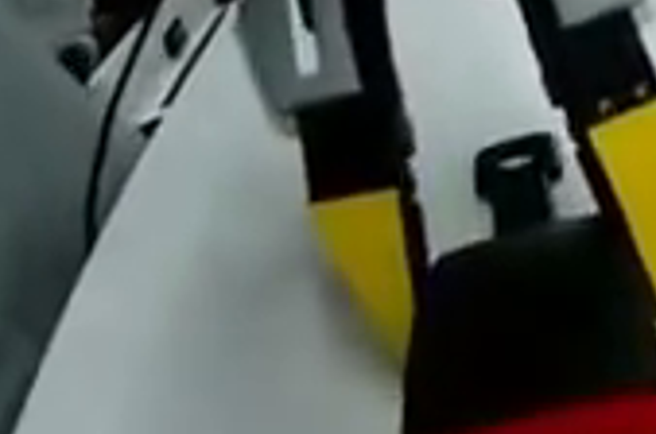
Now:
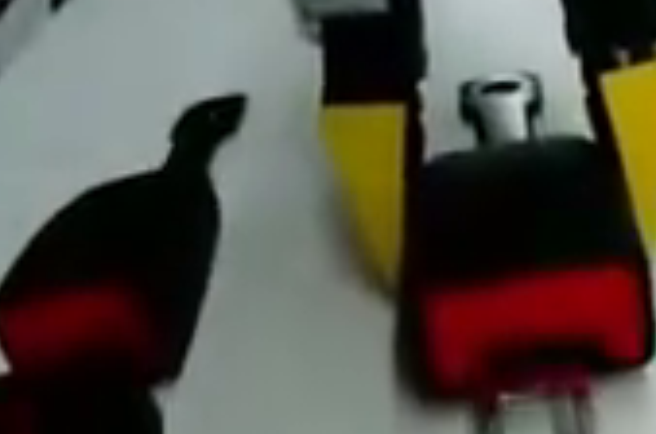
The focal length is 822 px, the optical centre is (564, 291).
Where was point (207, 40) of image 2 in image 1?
[437, 68]
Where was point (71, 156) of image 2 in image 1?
hidden
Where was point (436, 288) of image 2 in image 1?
moved
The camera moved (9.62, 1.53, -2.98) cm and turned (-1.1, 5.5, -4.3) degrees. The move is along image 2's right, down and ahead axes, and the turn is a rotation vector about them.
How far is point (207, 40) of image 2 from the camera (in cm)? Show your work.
Match in image 1: (437, 68)
Lens distortion: too large to triangulate
Depth by eye: about 36.4 cm
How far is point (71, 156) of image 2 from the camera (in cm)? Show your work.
Match in image 1: hidden, so can't triangulate
Depth by eye: about 28.6 cm
